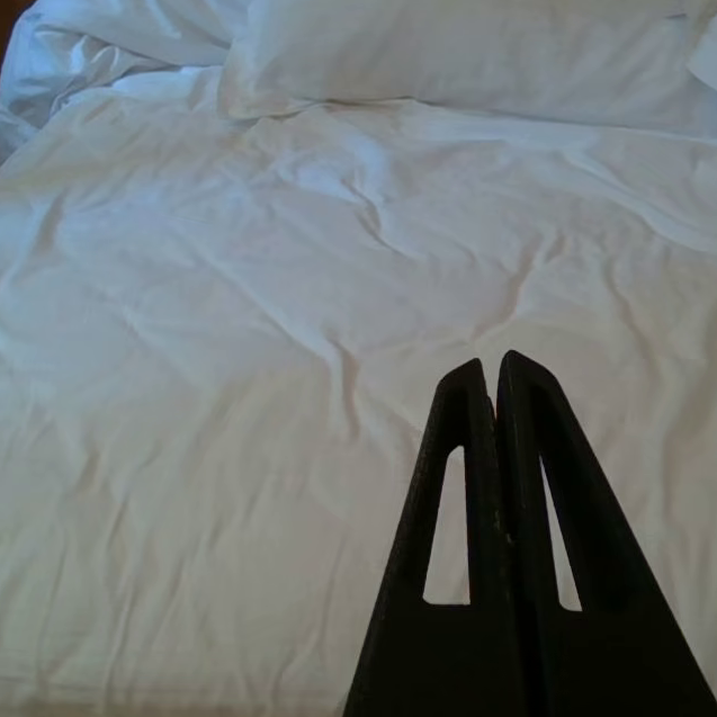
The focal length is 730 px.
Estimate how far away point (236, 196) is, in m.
0.864
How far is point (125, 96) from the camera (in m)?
1.104
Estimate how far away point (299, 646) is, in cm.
46.1
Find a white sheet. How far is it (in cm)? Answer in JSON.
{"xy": [53, 495], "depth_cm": 52.9}
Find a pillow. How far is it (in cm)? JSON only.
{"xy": [558, 59], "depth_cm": 95.4}
